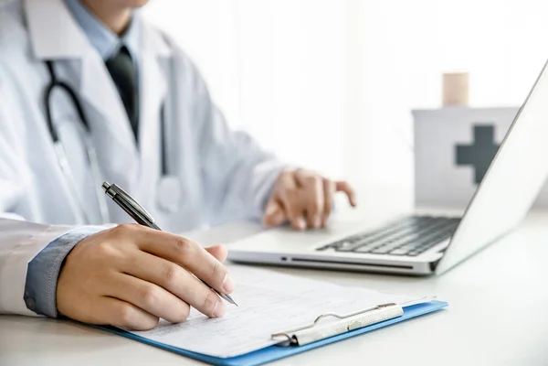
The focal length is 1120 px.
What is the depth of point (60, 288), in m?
0.884
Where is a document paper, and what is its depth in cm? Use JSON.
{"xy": [266, 313], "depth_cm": 86.5}
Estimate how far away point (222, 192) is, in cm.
161.6
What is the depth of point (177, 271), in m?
0.850
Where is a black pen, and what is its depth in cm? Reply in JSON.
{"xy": [142, 218], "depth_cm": 90.5}
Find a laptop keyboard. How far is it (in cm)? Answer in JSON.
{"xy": [399, 236], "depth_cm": 113.4}
